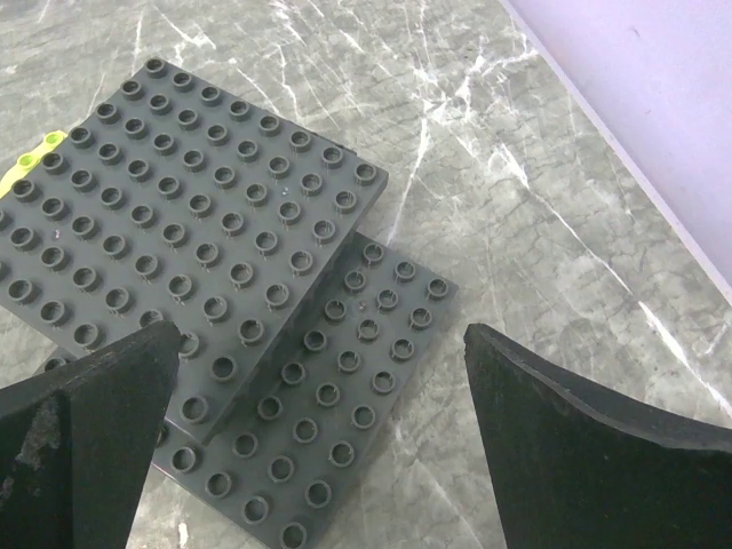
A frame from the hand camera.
what's the real distance point (502, 77) to point (627, 144)
Give it in inches. 3.4 inches
Report the depth value at point (502, 77). Give it in inches. 12.2 inches
Find the depth of point (627, 144). Give it in inches. 12.2 inches
How far does point (318, 284) lie from the point of view of this shot? Give it in inches. 7.6 inches
